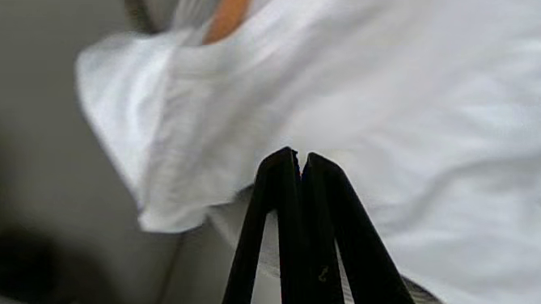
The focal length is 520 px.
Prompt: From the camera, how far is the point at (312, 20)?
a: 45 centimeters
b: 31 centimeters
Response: b

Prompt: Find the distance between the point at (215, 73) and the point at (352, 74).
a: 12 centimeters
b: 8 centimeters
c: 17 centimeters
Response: b

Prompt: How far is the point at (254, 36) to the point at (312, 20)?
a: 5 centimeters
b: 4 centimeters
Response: b

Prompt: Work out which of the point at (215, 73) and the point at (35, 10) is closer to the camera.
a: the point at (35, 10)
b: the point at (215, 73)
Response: b

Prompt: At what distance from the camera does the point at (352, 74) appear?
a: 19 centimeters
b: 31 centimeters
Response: b

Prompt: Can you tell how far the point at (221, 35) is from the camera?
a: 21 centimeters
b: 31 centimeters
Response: b

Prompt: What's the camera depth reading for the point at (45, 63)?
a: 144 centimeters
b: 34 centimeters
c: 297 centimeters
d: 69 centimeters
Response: d

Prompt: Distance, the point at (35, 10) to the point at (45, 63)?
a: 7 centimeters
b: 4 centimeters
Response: a

